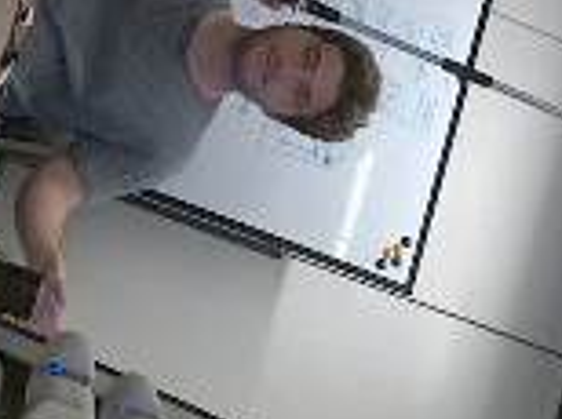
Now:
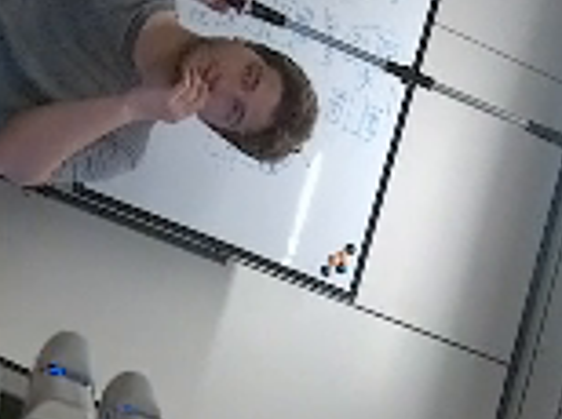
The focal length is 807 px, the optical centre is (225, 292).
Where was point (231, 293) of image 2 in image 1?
[285, 287]
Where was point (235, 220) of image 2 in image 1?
[289, 215]
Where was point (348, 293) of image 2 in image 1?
[403, 286]
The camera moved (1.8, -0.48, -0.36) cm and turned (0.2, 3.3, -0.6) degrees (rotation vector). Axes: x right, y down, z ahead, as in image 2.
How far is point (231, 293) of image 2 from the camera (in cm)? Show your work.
Match in image 1: (285, 287)
Lens distortion: small
Corrected for the turn = (285, 287) rotated by (-0.2, -3.3, 0.6) degrees = (238, 290)
Parallax in x = 238 - 231 = 7 px, too small to triangulate
Depth ≈ 229.3 cm
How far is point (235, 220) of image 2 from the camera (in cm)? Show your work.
Match in image 1: (289, 215)
Lens distortion: small, but non-square pixels can throw off triangulation
Depth ≈ 209.0 cm
